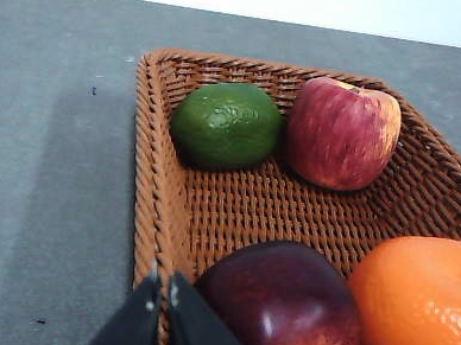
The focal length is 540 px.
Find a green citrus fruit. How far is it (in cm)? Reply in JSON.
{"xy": [225, 126], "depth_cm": 33.8}
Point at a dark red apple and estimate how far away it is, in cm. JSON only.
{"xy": [283, 311], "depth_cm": 19.5}
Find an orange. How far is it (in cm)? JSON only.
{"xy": [444, 320], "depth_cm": 20.8}
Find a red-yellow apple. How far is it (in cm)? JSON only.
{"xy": [342, 132], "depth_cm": 33.3}
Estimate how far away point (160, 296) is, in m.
0.118
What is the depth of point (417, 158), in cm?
35.0
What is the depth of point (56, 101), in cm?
44.3
